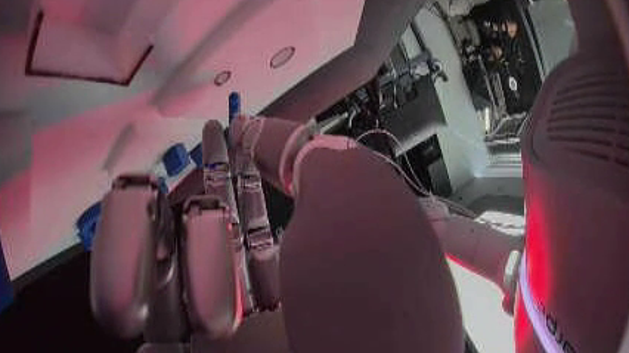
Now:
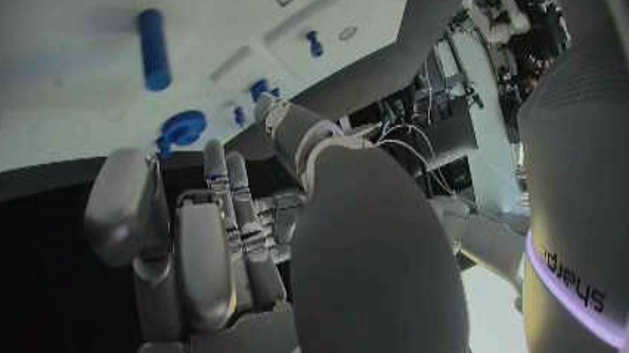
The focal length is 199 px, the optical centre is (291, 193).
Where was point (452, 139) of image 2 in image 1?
[420, 120]
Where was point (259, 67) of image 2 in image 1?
[165, 136]
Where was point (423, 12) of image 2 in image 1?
[390, 6]
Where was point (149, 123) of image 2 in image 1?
[63, 228]
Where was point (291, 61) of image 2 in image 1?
[210, 112]
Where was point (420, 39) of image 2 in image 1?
[385, 36]
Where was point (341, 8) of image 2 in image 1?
[263, 29]
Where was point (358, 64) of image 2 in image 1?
[309, 80]
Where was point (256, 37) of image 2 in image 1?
[139, 113]
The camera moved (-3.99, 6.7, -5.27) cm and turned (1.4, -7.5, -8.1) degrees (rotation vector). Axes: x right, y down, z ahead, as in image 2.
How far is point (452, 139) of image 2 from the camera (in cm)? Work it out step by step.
In image 1: (420, 120)
Lens distortion: too large to triangulate
Estimated depth ~ 116.6 cm
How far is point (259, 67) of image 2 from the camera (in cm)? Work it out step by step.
In image 1: (165, 136)
Lens distortion: too large to triangulate
Estimated depth ~ 20.3 cm
